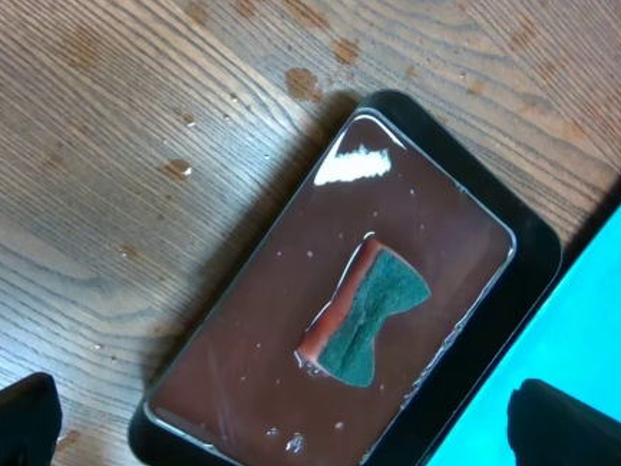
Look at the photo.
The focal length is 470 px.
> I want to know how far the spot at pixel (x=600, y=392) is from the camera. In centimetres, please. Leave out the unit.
41.5
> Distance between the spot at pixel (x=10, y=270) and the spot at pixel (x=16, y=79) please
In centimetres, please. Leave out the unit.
11.1
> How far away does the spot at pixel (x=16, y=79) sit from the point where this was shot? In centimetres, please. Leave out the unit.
25.4
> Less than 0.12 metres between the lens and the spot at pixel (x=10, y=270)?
No
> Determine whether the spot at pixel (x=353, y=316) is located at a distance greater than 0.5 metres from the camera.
No
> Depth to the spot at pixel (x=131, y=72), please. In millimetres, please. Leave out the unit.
270
